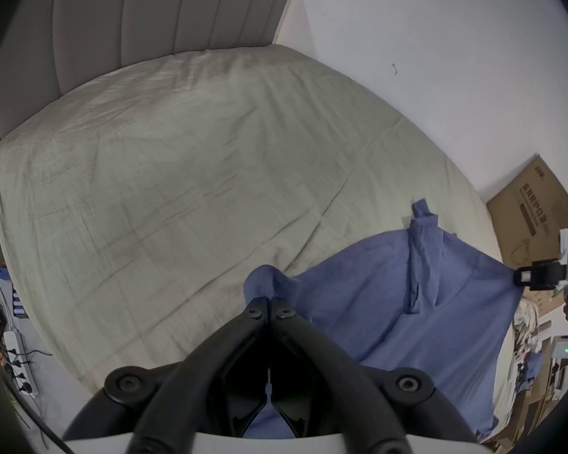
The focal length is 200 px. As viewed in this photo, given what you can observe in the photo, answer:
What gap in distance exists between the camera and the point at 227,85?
326 millimetres

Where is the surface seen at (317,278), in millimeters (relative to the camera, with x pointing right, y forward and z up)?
(33, 197, -51)

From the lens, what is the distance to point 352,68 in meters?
0.733

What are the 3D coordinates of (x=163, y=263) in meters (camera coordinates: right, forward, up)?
(-0.101, 0.151, -0.032)

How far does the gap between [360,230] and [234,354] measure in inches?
9.02

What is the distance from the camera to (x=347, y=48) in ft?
2.194

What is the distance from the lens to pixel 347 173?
30.6 centimetres

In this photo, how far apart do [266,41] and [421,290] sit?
105.6 centimetres

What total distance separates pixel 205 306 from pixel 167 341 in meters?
0.044

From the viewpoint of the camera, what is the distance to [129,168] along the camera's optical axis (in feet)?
0.578

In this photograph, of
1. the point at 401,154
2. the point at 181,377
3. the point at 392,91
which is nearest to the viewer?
the point at 181,377

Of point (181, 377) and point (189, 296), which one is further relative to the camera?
point (189, 296)

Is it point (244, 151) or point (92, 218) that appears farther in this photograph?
point (244, 151)

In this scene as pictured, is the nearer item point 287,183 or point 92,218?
point 92,218

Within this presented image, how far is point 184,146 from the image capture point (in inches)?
8.62

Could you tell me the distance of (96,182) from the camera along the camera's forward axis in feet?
0.500

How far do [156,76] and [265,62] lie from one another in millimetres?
349

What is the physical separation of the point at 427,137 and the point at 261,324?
105.9cm

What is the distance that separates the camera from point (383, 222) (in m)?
0.283

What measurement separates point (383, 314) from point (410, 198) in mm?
261

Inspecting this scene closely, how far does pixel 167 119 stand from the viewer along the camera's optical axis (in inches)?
9.06

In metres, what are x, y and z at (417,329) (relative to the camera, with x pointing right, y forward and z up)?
(0.163, 0.195, -0.126)

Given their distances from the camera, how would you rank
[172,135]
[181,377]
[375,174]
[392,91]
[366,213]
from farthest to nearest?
[392,91] → [375,174] → [366,213] → [172,135] → [181,377]
